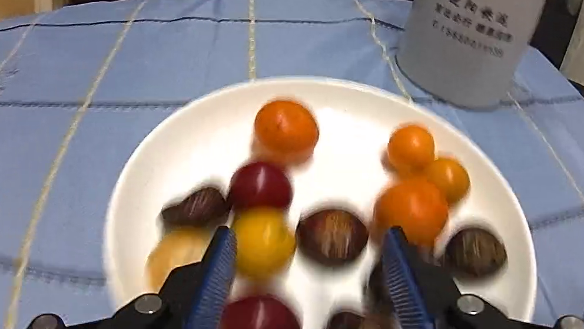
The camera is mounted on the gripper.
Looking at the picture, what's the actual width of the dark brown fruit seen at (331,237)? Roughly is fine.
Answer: About 4 cm, judging by the image.
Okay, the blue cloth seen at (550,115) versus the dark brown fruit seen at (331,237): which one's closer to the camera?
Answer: The dark brown fruit is the nearer one.
